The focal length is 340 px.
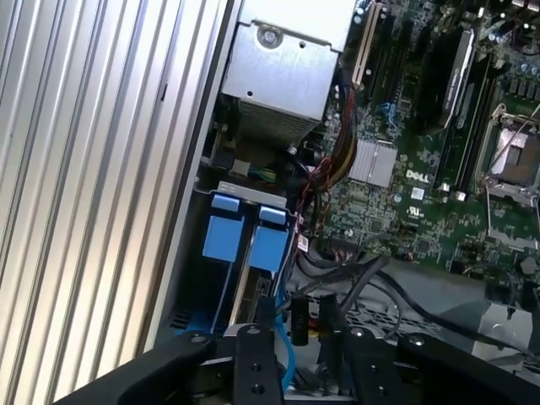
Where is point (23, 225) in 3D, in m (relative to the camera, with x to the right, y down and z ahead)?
(-0.248, 0.019, 0.333)

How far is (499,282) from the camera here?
37.3 centimetres

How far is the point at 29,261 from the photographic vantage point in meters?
0.334

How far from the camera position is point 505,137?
1.194ft

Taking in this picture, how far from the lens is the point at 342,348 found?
4.44 inches

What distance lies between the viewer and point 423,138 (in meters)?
0.358

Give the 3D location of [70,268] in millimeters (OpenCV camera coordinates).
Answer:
(-204, 63, 340)

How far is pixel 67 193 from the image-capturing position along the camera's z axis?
0.337 m

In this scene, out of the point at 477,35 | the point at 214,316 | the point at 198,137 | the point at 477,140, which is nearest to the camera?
the point at 198,137

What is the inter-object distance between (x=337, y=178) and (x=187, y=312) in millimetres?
171

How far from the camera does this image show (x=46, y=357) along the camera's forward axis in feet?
1.112

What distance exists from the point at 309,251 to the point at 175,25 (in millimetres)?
275

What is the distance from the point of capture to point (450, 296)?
0.384 meters

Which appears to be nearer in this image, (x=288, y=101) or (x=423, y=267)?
(x=288, y=101)

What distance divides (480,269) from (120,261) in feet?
1.286

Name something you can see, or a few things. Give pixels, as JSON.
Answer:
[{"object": "blue wire", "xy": [290, 361]}]

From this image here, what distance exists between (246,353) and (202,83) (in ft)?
1.020

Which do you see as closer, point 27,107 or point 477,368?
point 477,368
